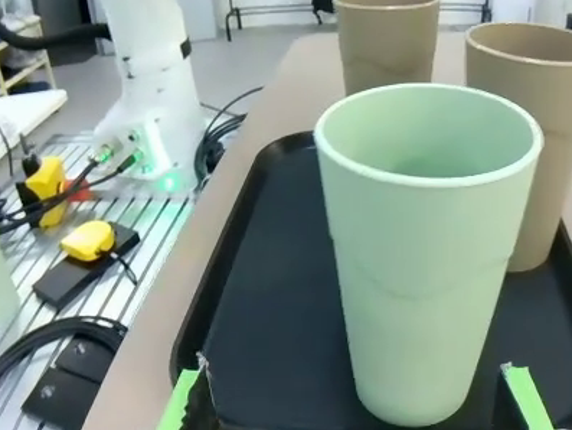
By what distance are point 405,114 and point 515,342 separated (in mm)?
164

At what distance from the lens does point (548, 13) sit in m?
3.616

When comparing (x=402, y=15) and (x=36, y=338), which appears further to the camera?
(x=36, y=338)

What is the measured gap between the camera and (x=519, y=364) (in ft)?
0.914

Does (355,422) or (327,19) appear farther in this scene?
(327,19)

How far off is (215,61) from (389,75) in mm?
3358

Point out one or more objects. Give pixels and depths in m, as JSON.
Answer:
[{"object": "mint cup", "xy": [428, 248], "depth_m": 0.175}]

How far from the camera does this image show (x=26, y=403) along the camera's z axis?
45.9cm

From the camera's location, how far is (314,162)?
503 millimetres

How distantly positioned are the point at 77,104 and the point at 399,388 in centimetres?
345.2

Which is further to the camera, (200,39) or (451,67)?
(200,39)

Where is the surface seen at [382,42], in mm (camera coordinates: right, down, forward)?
(71, -131, 376)

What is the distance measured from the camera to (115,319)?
22.19 inches

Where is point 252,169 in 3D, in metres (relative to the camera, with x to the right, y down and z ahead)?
(-0.030, -0.041, 0.475)

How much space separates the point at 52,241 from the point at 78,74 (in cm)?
357.5

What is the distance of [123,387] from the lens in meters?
0.305

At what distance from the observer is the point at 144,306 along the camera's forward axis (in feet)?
1.196

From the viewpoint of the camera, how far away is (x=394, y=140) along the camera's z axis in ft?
0.769
